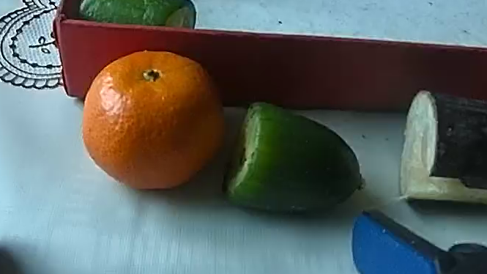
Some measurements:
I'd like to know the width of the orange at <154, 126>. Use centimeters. About 4.0cm
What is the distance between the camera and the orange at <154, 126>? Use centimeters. About 14.9cm
